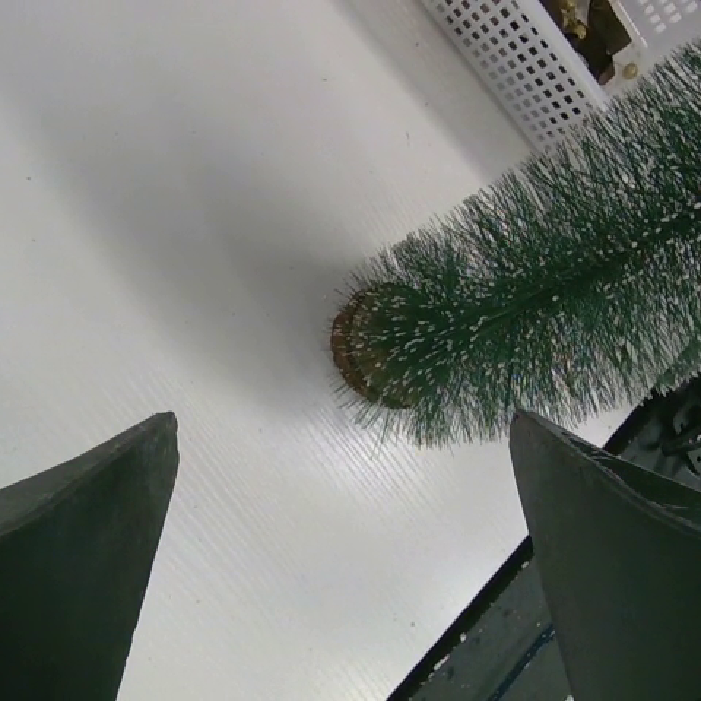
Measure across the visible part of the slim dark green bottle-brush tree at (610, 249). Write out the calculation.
Real size: about 10.1 cm
Edges: (550, 153), (689, 376)
Size in pixels = sqrt((689 - 550)^2 + (376 - 153)^2) = 263 px
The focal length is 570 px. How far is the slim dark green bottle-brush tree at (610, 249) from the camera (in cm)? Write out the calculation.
Distance from the camera = focal length * real size / size in pixels = 570 * 10.1 / 263 = 21.9 cm
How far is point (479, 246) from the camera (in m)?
0.252
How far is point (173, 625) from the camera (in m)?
0.340
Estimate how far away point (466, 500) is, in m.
0.437
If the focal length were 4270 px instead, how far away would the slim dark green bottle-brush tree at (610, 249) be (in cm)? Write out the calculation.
Distance from the camera = focal length * real size / size in pixels = 4270 * 10.1 / 263 = 164.0 cm
